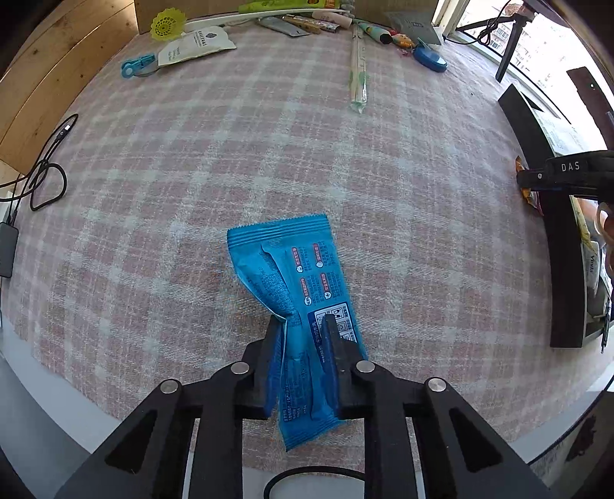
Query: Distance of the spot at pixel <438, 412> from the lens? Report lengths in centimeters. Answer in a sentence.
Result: In this image, the depth of the spot at pixel <438, 412> is roughly 5.3 cm.
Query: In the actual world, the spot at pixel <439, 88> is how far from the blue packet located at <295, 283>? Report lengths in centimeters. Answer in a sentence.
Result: A string stretched from the spot at pixel <439, 88> to the blue packet located at <295, 283> would measure 27.6 cm.
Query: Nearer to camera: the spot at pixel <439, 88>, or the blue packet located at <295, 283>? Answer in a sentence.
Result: The spot at pixel <439, 88> and the blue packet located at <295, 283> differ in depth, and the closer of them is the blue packet located at <295, 283>.
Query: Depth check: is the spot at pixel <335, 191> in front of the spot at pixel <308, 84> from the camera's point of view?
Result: Yes
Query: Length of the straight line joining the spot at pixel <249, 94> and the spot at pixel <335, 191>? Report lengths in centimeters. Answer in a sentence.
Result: The distance from the spot at pixel <249, 94> to the spot at pixel <335, 191> is 12.1 cm.
